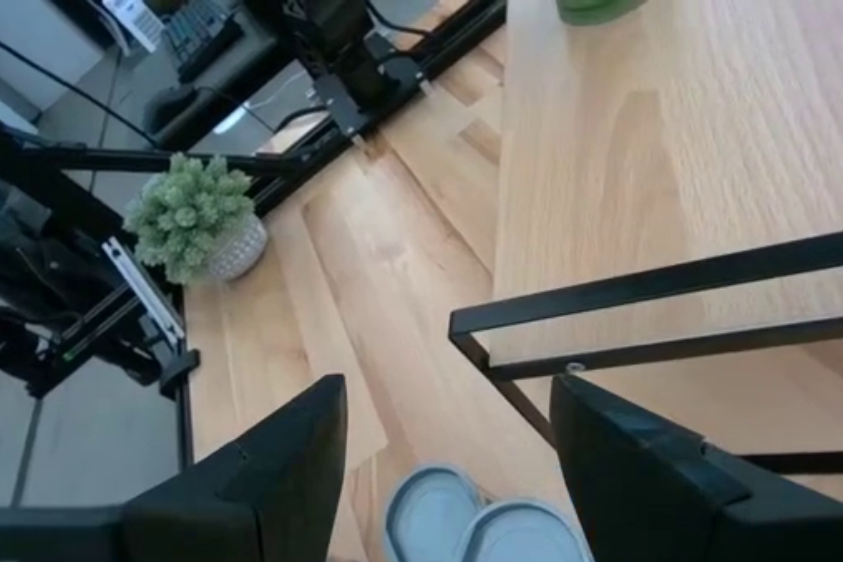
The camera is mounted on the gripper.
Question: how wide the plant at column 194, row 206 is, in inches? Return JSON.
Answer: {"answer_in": 3.9}

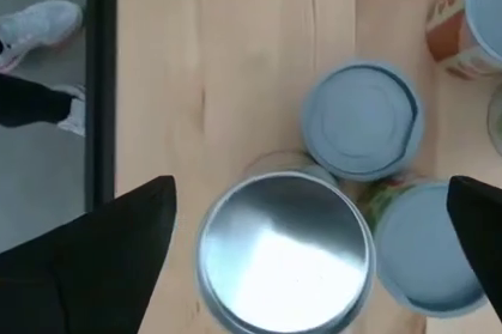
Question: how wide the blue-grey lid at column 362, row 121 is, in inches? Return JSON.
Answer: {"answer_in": 2.5}

